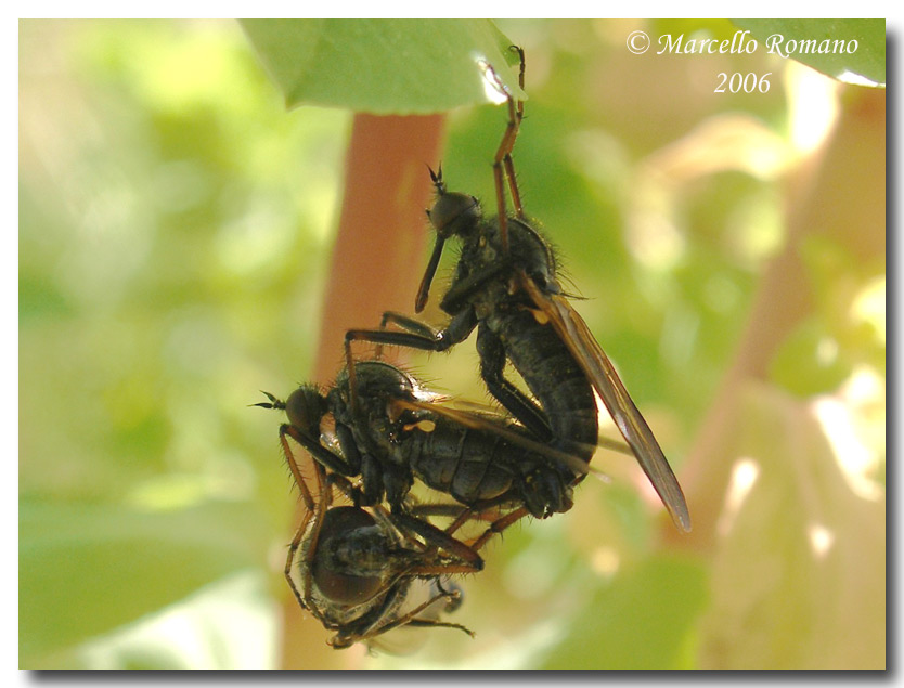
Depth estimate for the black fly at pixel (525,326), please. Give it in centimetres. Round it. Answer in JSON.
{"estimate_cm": 5}
